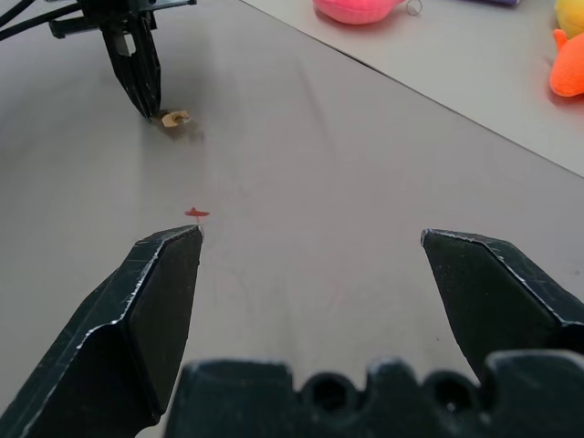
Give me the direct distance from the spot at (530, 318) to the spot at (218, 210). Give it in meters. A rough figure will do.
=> About 0.20 m
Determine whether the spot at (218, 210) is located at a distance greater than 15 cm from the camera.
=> Yes
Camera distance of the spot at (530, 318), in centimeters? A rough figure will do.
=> About 6 cm
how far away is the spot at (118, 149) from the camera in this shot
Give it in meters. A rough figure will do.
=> About 0.28 m
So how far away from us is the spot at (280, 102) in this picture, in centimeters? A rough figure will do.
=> About 31 cm
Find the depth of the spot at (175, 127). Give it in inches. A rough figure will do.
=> About 12 in
